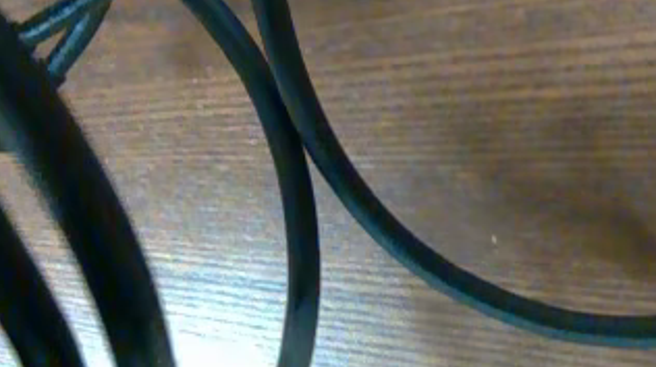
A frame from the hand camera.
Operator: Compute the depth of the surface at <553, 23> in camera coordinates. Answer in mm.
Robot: 129 millimetres
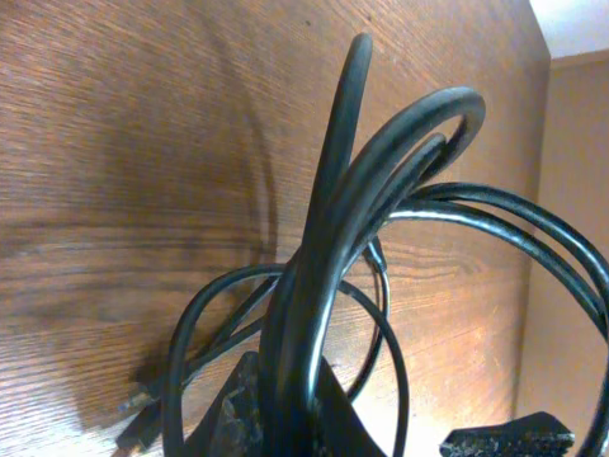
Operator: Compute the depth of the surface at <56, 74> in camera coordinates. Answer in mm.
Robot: 132 millimetres
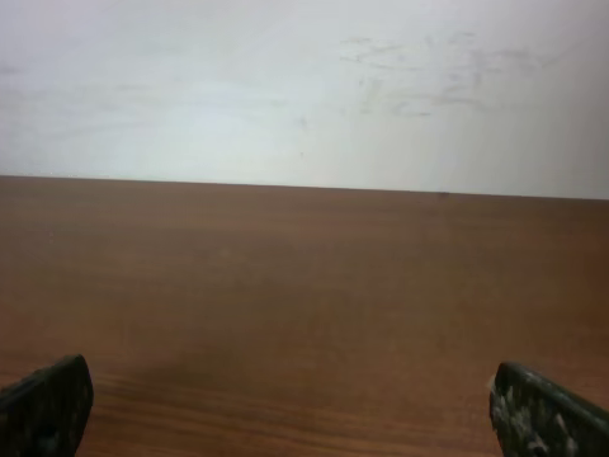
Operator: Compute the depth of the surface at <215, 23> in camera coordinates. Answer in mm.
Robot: 544 millimetres
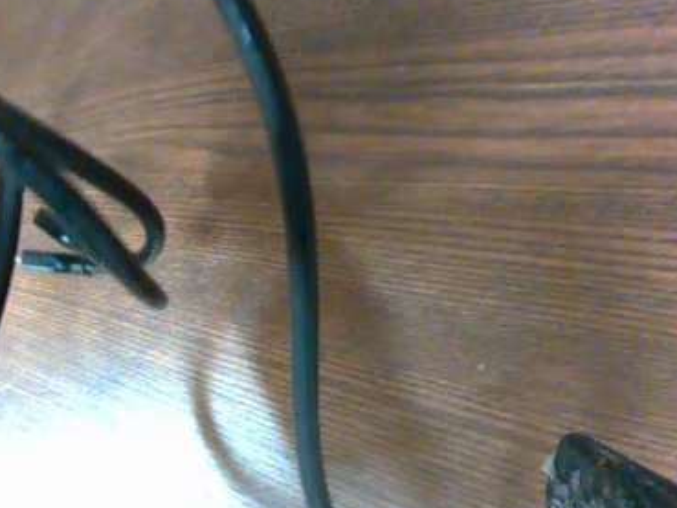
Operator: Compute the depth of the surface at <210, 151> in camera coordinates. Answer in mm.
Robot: 229 millimetres
